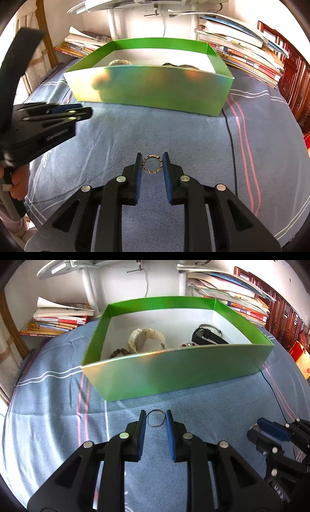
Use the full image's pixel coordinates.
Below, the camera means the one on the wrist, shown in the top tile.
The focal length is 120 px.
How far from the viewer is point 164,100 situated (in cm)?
16.9

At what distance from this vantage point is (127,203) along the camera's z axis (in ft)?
0.21

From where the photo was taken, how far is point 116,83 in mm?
158

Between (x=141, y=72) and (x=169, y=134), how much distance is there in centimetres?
8.7

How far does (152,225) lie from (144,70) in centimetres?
17.4

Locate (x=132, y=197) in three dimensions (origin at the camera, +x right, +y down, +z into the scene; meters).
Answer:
(-0.013, 0.044, 0.063)

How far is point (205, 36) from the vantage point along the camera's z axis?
0.24 m

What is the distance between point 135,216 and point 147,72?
0.16 meters

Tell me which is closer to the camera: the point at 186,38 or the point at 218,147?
the point at 218,147

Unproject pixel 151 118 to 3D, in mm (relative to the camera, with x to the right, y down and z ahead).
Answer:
(-3, -12, 175)

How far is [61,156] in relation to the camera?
139 mm

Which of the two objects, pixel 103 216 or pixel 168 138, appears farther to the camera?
pixel 168 138

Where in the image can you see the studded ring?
(152, 164)

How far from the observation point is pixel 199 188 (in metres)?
0.07

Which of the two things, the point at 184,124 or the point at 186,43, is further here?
the point at 186,43

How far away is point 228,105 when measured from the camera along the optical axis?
0.18 metres

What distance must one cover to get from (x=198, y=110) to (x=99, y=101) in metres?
0.17

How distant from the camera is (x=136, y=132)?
6.34 inches
